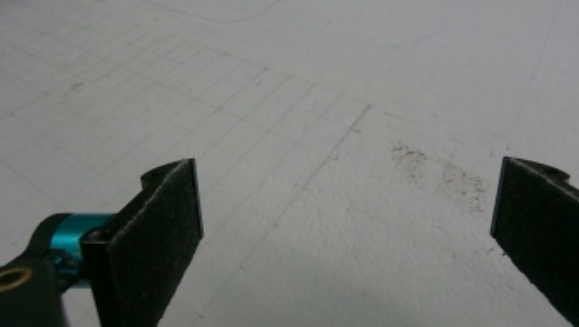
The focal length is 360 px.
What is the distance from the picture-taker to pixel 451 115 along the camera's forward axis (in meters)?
0.200

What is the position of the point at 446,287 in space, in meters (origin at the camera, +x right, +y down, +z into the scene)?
(0.061, 0.048, 0.138)

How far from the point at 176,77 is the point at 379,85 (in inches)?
5.37

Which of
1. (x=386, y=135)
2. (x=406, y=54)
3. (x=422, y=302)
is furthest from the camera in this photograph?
(x=406, y=54)

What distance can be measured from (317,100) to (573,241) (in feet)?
0.538

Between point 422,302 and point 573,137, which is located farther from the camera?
point 573,137

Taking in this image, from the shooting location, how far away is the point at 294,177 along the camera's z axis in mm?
182

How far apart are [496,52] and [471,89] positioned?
4.7 cm

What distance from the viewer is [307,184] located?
17.8 cm

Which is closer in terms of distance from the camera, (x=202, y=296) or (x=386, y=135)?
(x=202, y=296)

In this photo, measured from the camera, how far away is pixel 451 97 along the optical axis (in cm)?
20.9

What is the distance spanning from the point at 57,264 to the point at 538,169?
10.3 centimetres

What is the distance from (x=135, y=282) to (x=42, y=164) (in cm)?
17.6

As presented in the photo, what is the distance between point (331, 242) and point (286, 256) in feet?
0.066

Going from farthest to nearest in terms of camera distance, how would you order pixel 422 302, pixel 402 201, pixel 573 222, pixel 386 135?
1. pixel 386 135
2. pixel 402 201
3. pixel 422 302
4. pixel 573 222

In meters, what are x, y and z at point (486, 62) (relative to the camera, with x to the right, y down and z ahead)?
(0.128, -0.066, 0.229)

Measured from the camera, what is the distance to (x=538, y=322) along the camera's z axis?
0.125 meters

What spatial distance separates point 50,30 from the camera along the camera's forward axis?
1.036 feet

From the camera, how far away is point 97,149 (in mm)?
210

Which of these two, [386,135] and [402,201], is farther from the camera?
[386,135]

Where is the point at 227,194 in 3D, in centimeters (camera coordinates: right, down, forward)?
(-3.0, 1.5, 17.9)

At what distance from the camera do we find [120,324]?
0.065 m

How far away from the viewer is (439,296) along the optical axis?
0.445 feet
